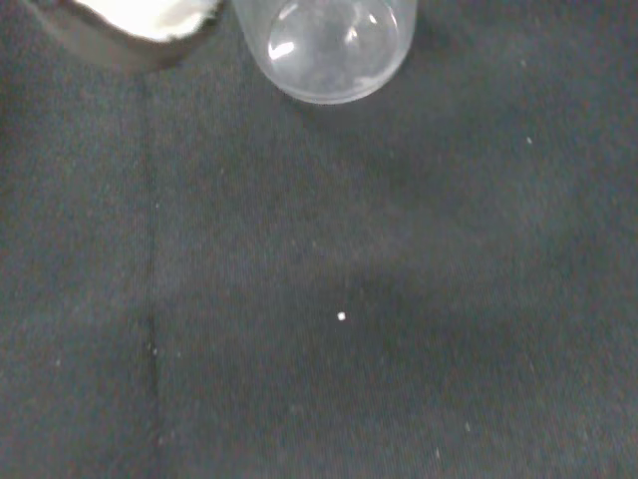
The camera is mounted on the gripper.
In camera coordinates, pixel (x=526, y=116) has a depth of 0.17 metres.
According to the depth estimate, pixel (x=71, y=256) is 0.17 metres from the camera.
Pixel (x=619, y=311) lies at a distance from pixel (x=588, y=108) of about 0.06 metres.
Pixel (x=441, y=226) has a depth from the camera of 0.16 metres.
